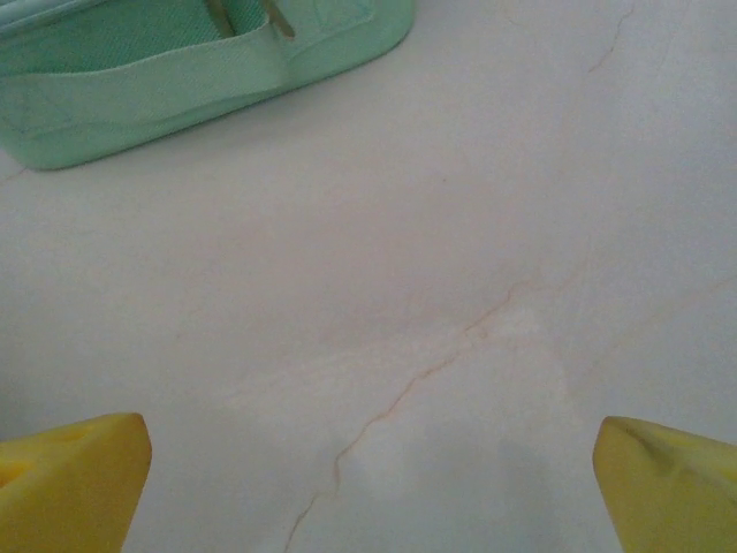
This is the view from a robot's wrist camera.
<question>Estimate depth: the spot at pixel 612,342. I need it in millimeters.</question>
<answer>178 millimetres.</answer>
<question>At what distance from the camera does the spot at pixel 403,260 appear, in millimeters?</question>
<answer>205 millimetres.</answer>
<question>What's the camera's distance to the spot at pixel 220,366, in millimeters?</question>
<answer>199 millimetres.</answer>
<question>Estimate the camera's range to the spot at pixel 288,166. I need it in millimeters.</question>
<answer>233 millimetres.</answer>
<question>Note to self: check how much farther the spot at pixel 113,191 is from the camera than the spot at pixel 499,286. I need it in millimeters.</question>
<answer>50 millimetres.</answer>
